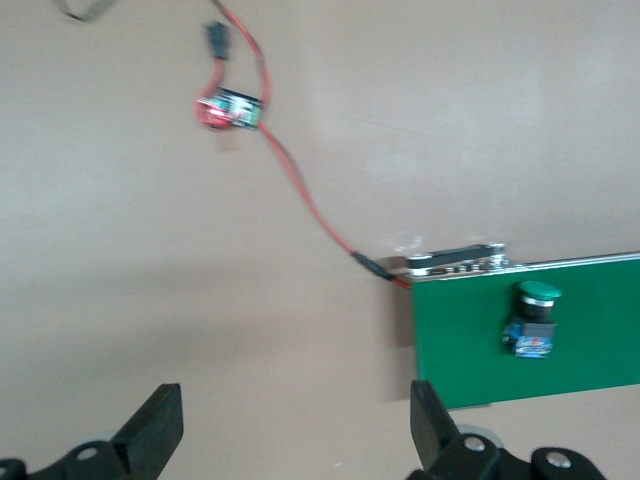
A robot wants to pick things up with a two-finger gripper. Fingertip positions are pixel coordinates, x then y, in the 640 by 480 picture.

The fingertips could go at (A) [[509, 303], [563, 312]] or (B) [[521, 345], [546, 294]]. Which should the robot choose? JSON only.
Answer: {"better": "A", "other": "too_narrow"}

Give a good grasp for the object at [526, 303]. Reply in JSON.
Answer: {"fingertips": [[506, 316], [561, 323]]}

